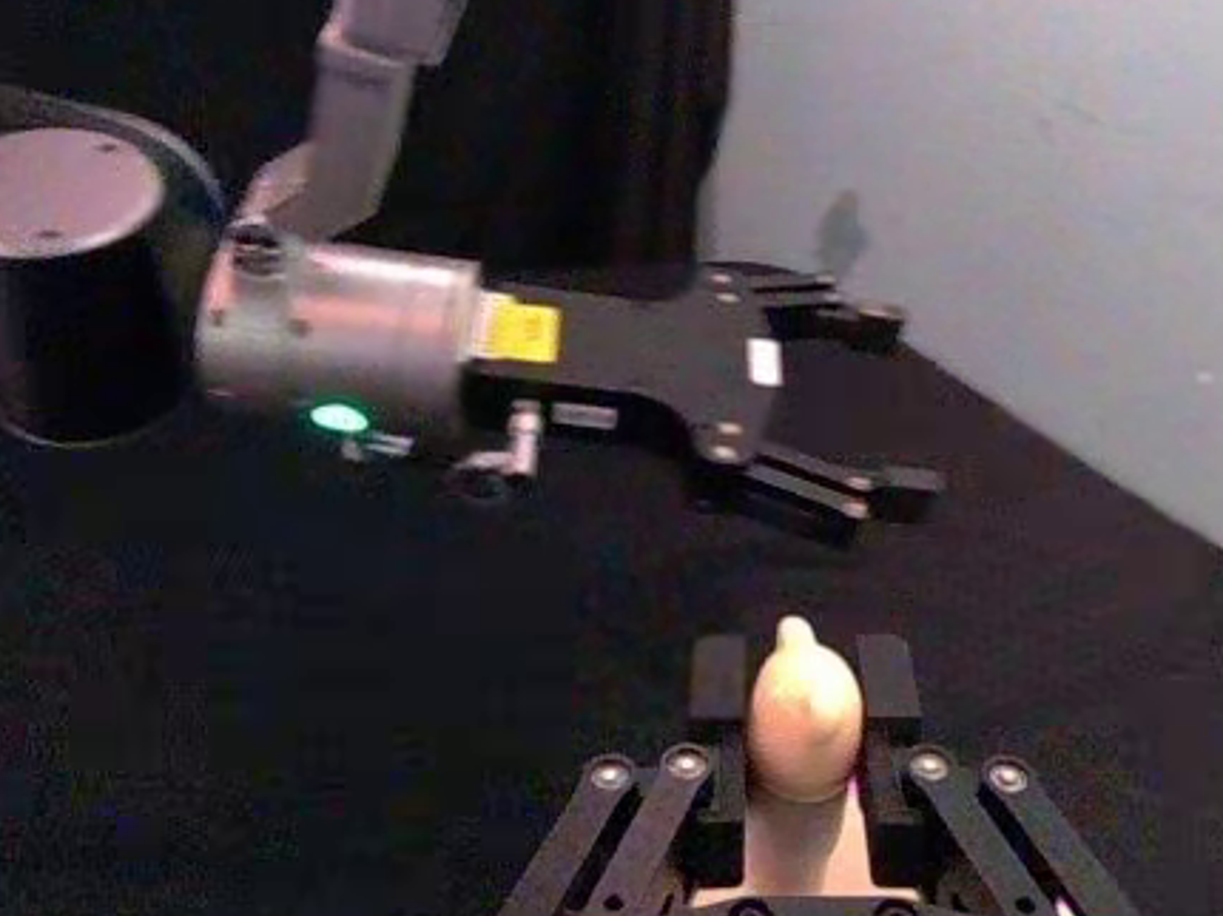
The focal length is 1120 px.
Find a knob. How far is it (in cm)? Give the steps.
Position in the image: (803, 709)
Opposite edges: (748, 701), (863, 721)
Apparent span = √((863 − 748)² + (721 − 701)²) = 117 px
Actual span ≈ 1.5 cm
Distance from the camera = focal length × actual span / apparent span = 1120 × 1.5 / 117 = 14.4 cm
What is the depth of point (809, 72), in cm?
86.2
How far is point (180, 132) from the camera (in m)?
0.830
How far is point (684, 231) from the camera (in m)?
1.028
